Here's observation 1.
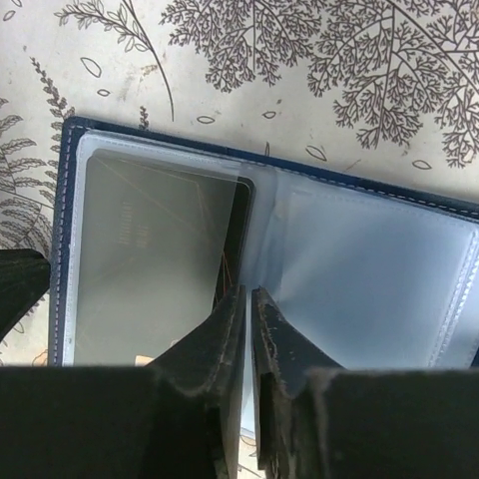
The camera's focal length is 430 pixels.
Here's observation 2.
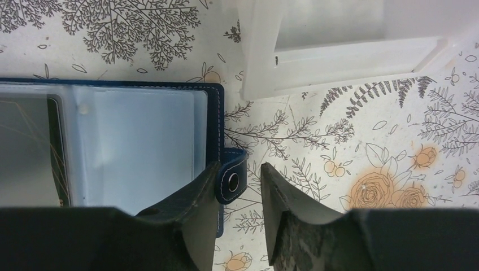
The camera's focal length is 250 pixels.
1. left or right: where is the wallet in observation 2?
Left.
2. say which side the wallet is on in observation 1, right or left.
Right.
